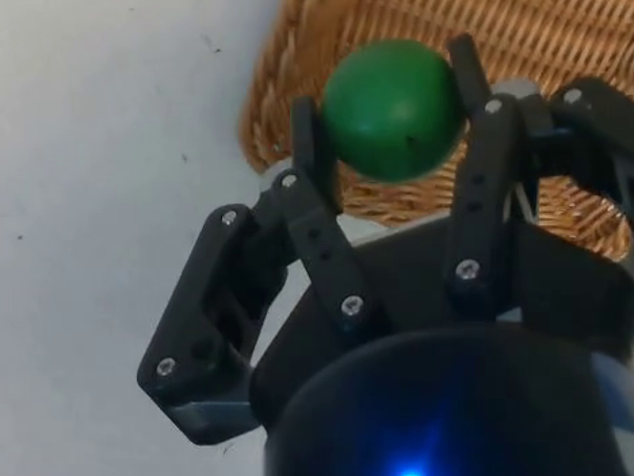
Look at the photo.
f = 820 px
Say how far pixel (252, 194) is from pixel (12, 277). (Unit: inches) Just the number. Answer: 6.3
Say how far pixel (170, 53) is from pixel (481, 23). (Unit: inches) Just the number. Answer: 5.8
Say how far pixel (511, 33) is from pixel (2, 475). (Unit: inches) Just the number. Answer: 19.0
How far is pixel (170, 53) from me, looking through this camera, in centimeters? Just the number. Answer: 39.8
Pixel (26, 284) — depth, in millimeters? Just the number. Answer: 494
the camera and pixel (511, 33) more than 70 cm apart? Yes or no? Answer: no
